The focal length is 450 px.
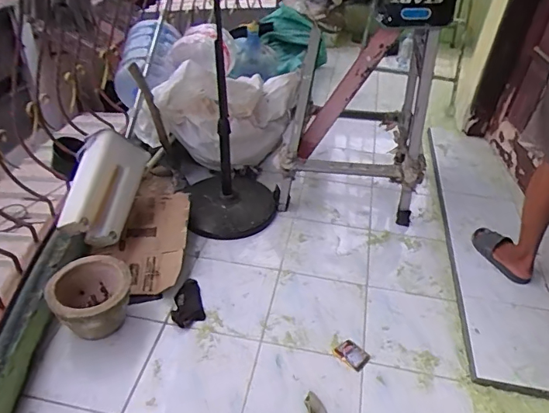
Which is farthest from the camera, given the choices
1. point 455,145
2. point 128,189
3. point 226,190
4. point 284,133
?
point 455,145

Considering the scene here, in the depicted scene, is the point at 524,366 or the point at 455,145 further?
the point at 455,145

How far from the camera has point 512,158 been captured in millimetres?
2102

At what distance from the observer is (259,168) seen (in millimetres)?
2108

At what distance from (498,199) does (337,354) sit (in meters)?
1.009

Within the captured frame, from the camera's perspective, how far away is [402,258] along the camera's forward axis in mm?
1661

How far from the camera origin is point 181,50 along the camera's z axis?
74.26 inches

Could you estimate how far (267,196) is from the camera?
1905 mm

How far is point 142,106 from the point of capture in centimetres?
186.1

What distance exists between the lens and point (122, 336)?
4.504 ft

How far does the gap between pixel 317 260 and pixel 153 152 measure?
87.7 centimetres

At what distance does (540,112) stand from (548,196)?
0.270 m

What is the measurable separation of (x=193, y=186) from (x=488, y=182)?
4.180ft

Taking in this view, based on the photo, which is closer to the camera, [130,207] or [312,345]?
[312,345]

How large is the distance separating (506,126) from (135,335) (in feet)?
6.270

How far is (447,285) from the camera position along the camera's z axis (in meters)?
1.553

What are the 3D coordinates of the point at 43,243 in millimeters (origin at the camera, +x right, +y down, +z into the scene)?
(-775, 124, 1528)

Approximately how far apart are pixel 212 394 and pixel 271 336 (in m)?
0.241

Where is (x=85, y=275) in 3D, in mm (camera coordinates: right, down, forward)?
(-586, 213, 1412)

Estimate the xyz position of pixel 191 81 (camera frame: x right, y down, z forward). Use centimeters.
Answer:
(-30.6, -45.7, 167.0)

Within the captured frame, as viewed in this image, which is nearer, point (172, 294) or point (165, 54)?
point (172, 294)

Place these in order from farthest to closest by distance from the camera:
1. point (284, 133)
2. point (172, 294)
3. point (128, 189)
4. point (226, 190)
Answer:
point (284, 133) → point (226, 190) → point (128, 189) → point (172, 294)

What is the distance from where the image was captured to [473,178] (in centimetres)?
202.9
